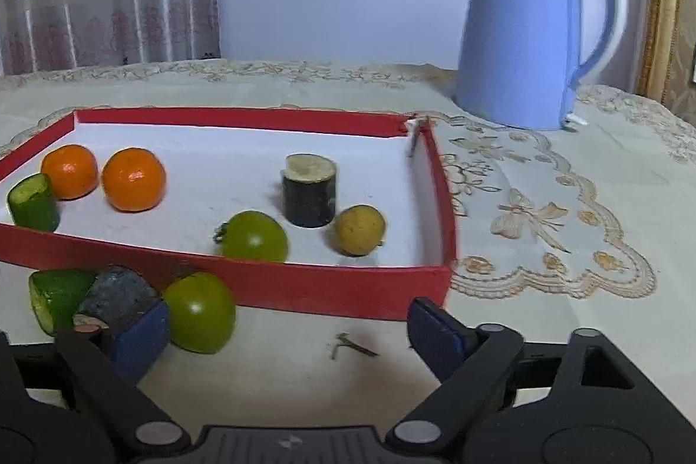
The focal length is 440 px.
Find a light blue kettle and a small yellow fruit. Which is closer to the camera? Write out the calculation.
Light blue kettle: at (528, 26), depth ≈ 40.2 cm
Small yellow fruit: at (358, 229), depth ≈ 23.9 cm
Compare the depths: 23.9 < 40.2
Closer: small yellow fruit
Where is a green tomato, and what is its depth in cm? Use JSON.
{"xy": [198, 312], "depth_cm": 17.9}
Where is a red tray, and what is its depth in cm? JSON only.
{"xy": [328, 280], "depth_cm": 19.5}
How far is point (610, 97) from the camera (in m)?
0.593
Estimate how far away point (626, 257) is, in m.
0.237
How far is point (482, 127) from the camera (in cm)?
43.9
